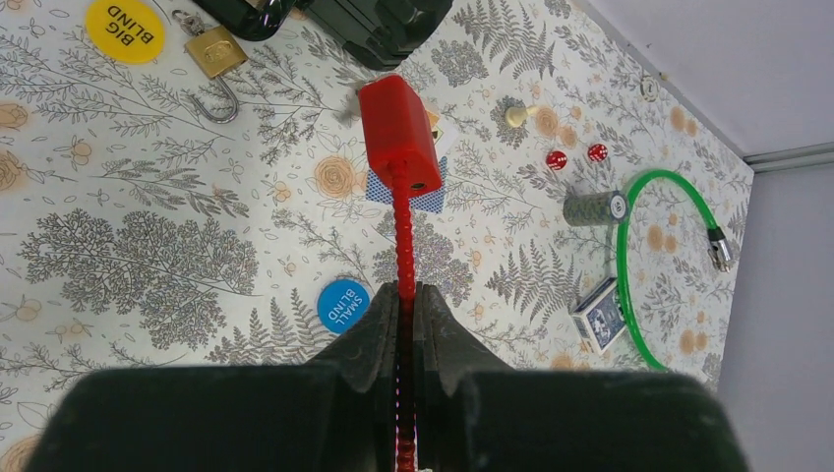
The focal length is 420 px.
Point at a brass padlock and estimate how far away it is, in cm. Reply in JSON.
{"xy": [218, 51], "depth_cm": 34.2}
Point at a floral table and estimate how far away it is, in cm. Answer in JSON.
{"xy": [118, 246], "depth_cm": 31.6}
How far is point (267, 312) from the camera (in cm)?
36.5
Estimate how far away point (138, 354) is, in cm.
31.9
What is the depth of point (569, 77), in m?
0.556
